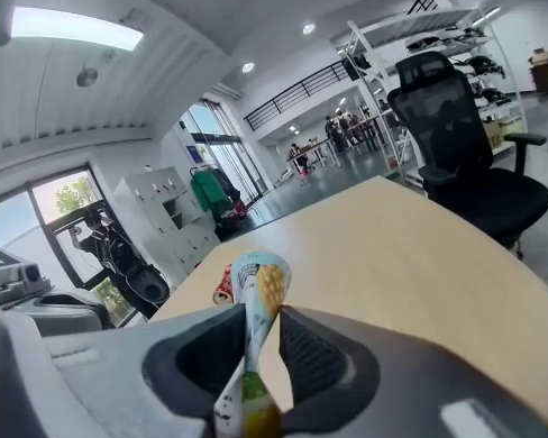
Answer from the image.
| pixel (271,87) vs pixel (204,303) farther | pixel (271,87) |
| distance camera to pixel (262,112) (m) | 5.10 |
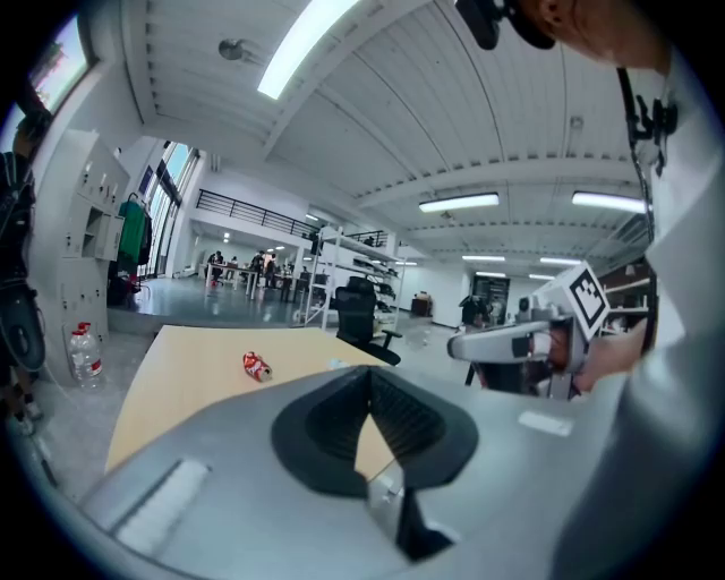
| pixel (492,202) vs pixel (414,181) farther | pixel (414,181) |
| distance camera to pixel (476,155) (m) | 1.48 |
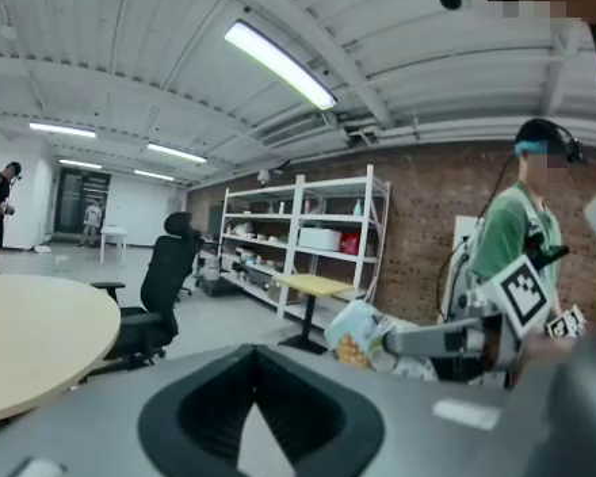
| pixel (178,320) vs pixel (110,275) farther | pixel (110,275) |
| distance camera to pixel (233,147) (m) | 3.83 |
